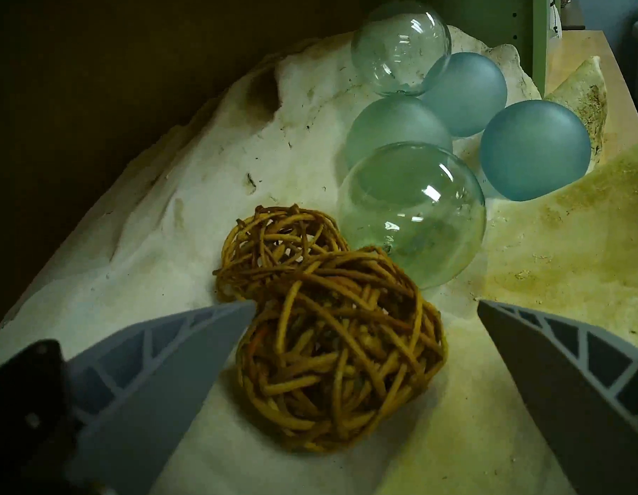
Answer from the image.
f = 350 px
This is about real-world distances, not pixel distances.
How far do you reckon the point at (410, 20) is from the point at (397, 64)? ~1.6 inches
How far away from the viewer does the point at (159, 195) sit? ~8.5 inches
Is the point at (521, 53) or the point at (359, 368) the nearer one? The point at (359, 368)
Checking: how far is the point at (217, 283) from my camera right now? ~8.1 inches
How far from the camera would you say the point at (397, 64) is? ~12.0 inches
